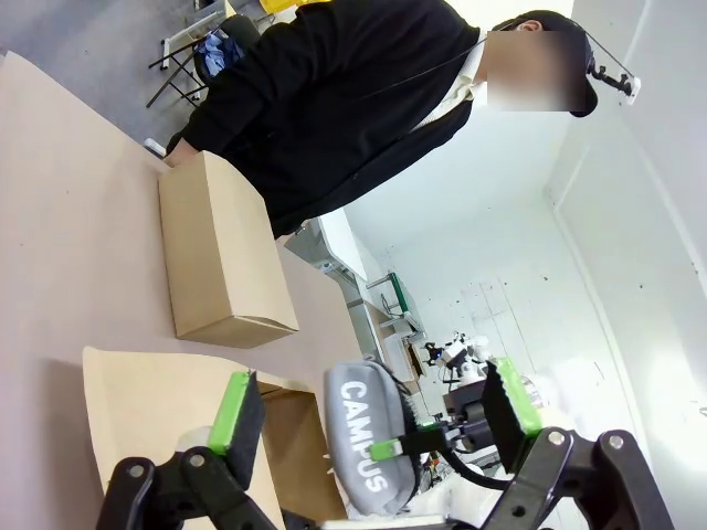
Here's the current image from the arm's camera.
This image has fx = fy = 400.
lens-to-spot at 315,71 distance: 62.1 cm
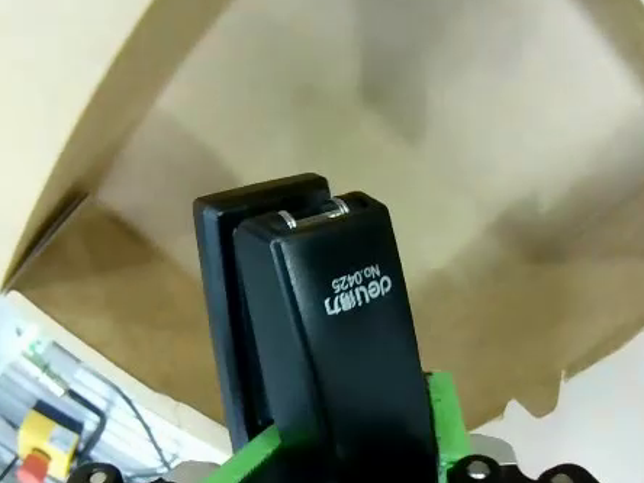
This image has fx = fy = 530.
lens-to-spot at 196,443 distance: 58.4 cm
